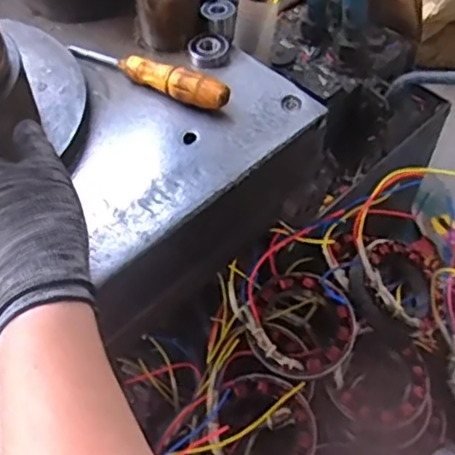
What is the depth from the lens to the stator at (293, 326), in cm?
69.9
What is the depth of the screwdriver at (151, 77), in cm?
59.4
